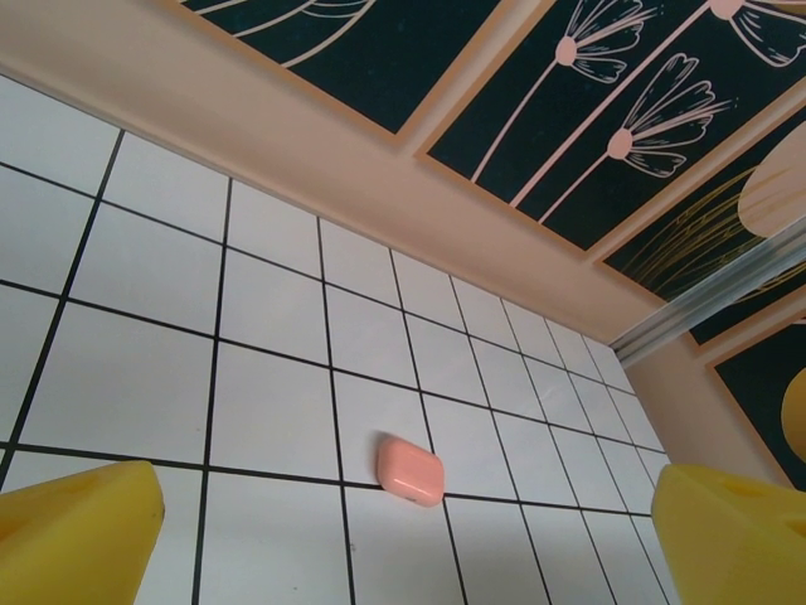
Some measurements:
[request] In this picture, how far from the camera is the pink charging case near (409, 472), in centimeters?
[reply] 38.2
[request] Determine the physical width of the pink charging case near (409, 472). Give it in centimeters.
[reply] 4.1
